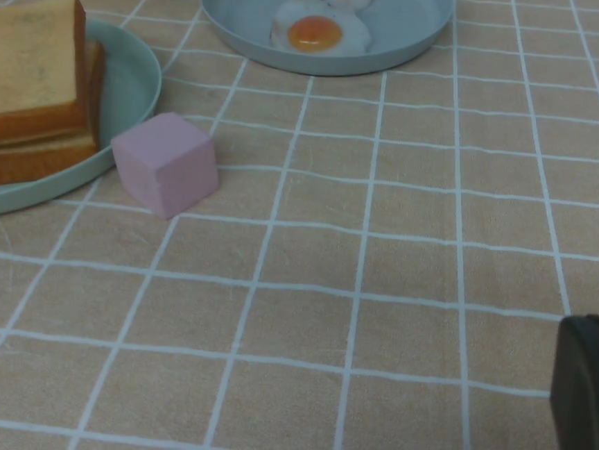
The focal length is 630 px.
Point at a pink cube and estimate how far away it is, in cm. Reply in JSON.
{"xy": [165, 155], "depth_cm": 30.0}
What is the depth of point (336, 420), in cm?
24.3
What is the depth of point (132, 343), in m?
0.264
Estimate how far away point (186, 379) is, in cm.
25.3
